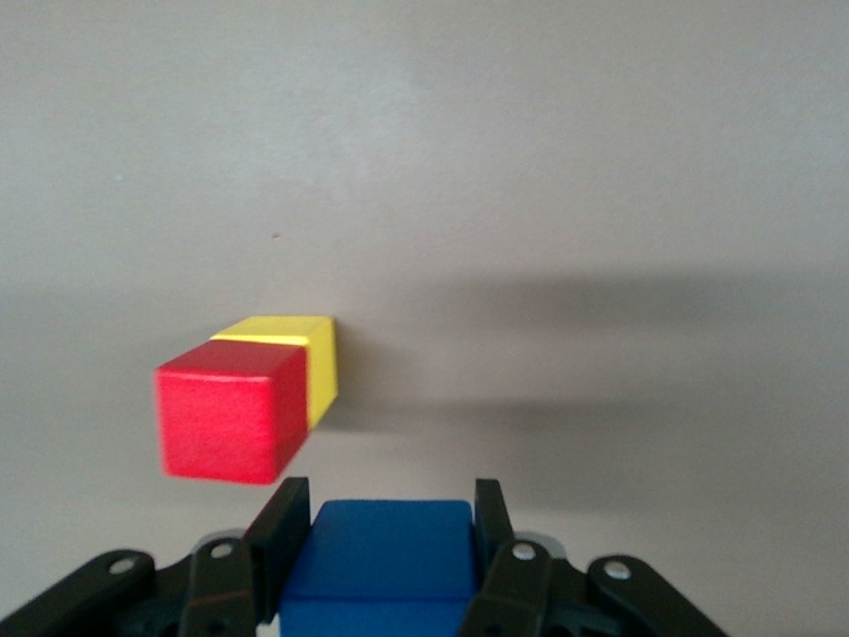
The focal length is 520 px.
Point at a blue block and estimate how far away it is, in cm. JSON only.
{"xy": [385, 567], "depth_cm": 12.9}
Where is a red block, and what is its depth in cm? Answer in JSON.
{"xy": [231, 397], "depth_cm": 20.3}
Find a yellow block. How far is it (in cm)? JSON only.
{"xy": [311, 332], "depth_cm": 26.2}
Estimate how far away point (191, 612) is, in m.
0.087
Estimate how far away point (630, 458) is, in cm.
29.7
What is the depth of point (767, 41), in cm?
24.5
